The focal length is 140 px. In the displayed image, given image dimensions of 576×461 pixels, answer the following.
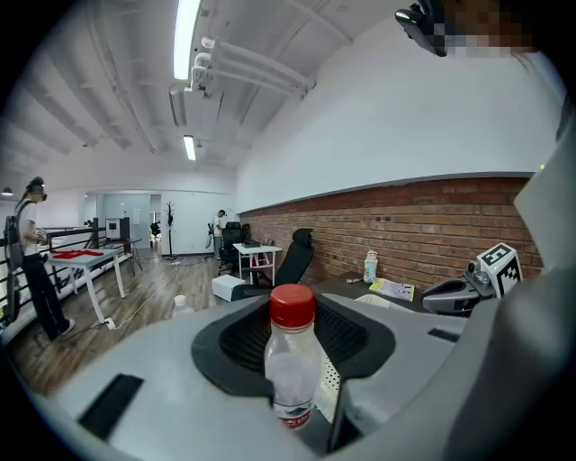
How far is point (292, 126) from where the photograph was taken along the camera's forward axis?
1538 mm

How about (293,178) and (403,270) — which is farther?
(293,178)

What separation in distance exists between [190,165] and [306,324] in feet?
17.255

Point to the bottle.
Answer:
(291, 368)

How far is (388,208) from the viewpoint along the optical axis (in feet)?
2.691

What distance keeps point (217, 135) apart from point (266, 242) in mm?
2773

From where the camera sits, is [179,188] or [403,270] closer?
[403,270]

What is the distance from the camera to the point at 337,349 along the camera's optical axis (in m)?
0.063

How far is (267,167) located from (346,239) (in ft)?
5.835

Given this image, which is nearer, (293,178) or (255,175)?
(293,178)

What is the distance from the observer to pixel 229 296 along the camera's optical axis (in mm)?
1727

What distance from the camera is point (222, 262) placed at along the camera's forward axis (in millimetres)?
3256

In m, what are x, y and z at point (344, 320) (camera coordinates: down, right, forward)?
(0.049, 0.029, 0.062)

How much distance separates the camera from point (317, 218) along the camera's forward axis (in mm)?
1423

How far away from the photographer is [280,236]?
2106mm

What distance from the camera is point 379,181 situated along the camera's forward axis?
0.751m

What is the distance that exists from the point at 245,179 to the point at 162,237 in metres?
3.118

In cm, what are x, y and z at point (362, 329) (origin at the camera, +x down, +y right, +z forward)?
(4.7, 3.4, 5.0)
